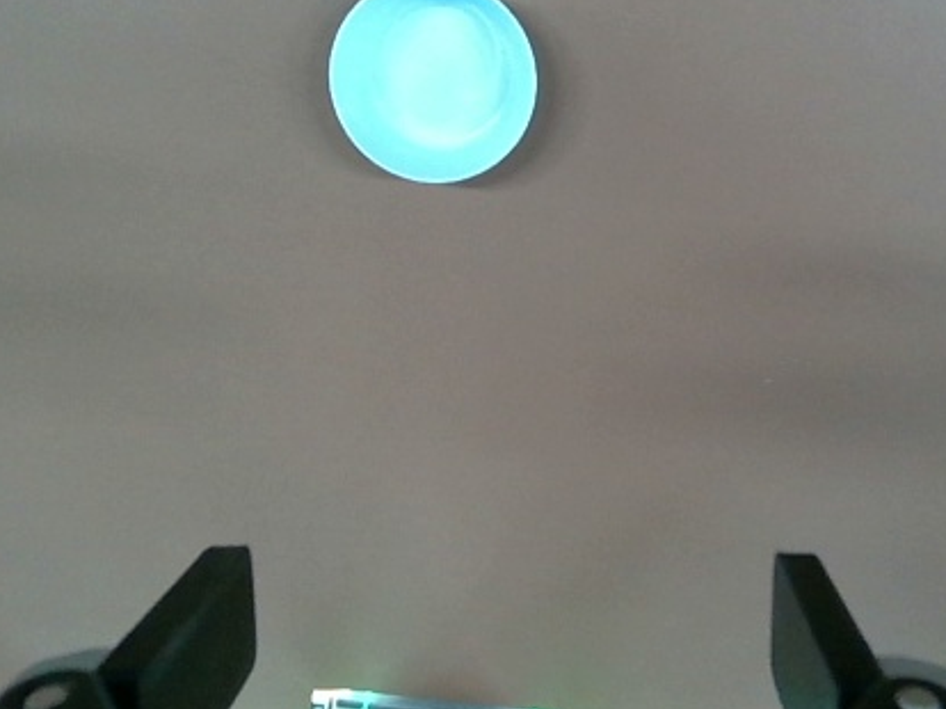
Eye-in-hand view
What planar move lines the claw up with the blue bowl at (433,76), no forward motion? No need to be exact. Don't use digits.
Answer:
Seventy-six millimetres to the left, one hundred twenty-two millimetres up
Tool tip moves 900 millimetres along its heading. Still short of the blue bowl afterwards?
Answer:
No
